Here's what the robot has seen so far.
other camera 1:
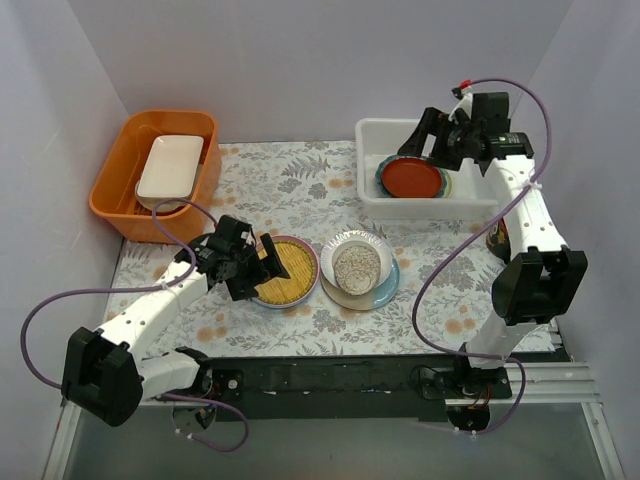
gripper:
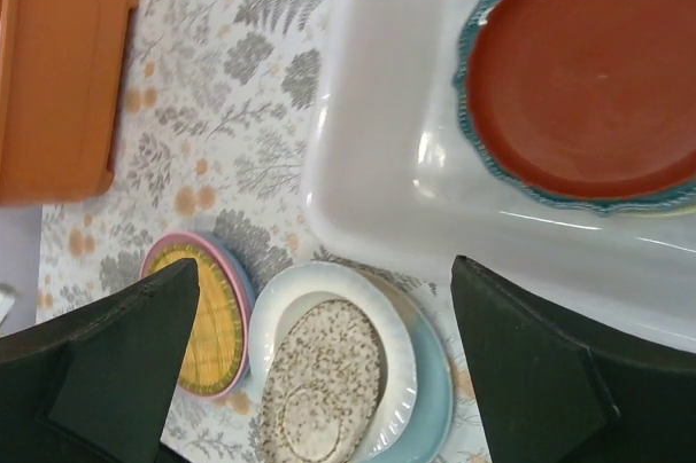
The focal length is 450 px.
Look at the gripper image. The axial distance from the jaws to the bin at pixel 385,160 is 186 mm.
